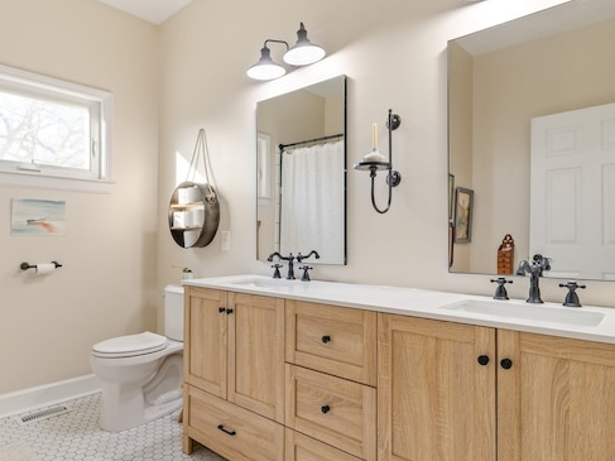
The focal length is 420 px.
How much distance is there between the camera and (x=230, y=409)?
195 cm

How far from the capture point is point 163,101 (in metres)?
3.45

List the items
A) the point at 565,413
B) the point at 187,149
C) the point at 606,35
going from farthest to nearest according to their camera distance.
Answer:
the point at 187,149, the point at 606,35, the point at 565,413

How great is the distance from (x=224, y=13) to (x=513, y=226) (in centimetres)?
238

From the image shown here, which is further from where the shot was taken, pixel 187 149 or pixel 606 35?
pixel 187 149

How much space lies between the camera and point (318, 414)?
63.2 inches

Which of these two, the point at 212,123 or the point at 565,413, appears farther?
the point at 212,123

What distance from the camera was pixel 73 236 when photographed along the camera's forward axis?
2980mm

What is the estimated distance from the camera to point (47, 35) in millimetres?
2894

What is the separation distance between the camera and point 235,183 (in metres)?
2.81

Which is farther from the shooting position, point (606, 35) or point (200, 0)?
point (200, 0)

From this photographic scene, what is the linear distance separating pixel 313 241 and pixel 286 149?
1.92ft

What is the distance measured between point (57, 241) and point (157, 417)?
1415 mm

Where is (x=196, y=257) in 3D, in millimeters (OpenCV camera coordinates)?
(-826, 198, 3067)

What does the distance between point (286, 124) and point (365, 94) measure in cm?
54

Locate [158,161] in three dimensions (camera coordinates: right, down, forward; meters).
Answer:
(-1.26, -0.58, 3.50)

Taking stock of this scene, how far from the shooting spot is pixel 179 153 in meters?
3.26

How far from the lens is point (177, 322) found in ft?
9.58

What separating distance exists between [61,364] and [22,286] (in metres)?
0.63

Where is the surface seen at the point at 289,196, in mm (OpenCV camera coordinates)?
(-108, -200, 2494)

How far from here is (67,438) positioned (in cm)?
231

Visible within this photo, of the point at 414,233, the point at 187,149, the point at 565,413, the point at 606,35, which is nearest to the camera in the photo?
the point at 565,413

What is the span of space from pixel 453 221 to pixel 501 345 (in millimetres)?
735
